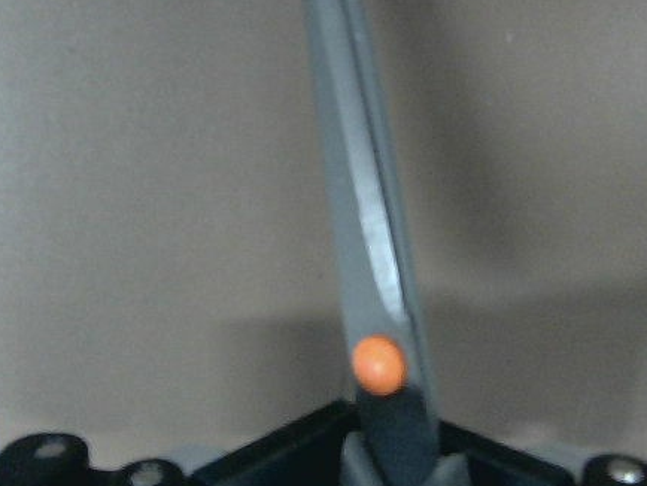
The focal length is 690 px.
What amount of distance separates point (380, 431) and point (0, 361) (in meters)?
0.092

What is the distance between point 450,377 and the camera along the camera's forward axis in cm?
15.2

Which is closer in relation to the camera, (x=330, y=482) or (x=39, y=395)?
(x=330, y=482)

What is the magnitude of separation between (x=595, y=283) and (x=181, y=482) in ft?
0.301

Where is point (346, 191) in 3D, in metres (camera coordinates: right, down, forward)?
(0.004, -0.009, 0.119)

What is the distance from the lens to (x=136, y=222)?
0.148 metres

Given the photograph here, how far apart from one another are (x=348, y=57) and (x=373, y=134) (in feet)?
0.046

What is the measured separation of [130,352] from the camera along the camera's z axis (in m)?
0.155

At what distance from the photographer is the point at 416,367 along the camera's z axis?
117 mm

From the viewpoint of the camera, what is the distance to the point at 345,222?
0.120 metres

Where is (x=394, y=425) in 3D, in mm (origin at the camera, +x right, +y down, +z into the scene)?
(12, 31, 118)

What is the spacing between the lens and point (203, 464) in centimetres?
11.5

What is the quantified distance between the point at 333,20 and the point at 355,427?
0.240ft

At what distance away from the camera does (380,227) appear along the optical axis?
117 millimetres

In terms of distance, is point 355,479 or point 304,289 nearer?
point 355,479

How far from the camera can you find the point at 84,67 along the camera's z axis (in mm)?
141

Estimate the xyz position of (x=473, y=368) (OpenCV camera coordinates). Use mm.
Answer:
(32, 27, 151)

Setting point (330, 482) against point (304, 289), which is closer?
point (330, 482)

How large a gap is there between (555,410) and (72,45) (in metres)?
0.128

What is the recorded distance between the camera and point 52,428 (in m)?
0.160
